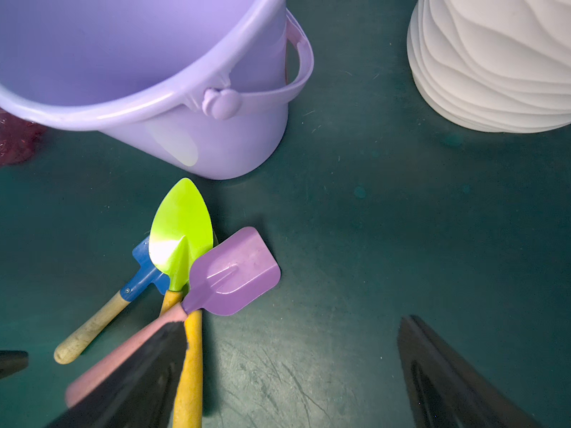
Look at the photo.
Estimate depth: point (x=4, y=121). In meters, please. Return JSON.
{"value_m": 0.279}
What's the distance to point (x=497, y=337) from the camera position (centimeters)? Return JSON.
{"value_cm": 23.4}
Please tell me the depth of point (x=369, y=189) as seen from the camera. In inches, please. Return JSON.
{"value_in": 10.7}
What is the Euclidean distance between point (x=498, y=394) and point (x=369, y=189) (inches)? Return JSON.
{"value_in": 8.7}
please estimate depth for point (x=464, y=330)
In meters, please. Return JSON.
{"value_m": 0.238}
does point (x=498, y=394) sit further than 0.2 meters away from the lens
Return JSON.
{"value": false}
